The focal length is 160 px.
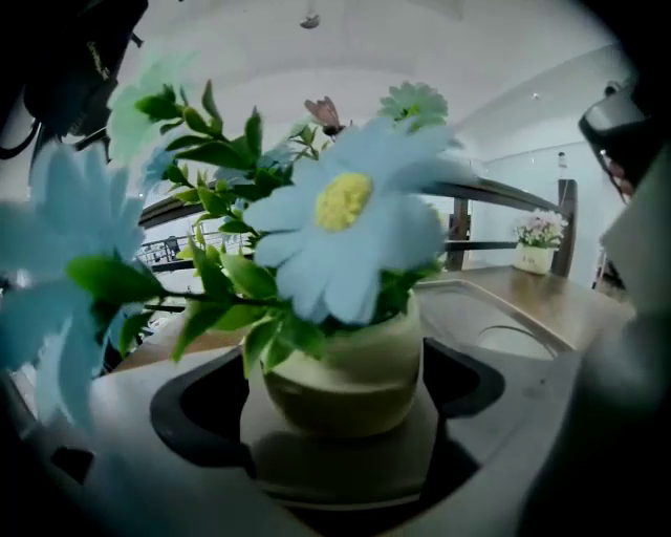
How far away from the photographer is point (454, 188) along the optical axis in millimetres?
388

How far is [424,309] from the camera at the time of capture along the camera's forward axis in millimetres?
186

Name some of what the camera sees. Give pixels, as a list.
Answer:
- round cream pot (341,372)

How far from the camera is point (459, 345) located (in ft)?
0.404
